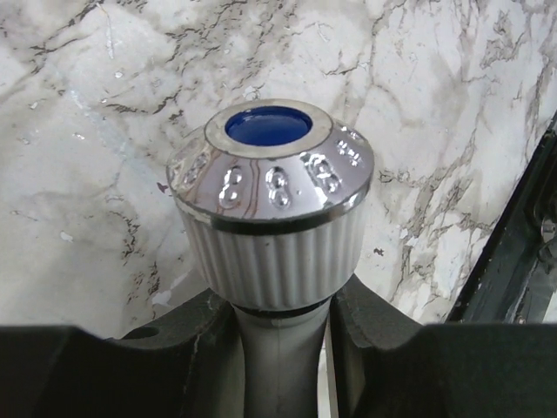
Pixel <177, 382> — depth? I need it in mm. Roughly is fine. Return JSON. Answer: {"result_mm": 55}
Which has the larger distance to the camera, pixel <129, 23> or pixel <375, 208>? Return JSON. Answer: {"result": "pixel <375, 208>"}
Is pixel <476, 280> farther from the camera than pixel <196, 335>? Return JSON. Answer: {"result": true}
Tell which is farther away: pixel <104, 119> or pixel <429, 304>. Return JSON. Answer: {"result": "pixel <429, 304>"}
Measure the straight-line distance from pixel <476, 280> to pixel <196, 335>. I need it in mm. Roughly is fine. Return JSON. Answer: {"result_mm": 292}
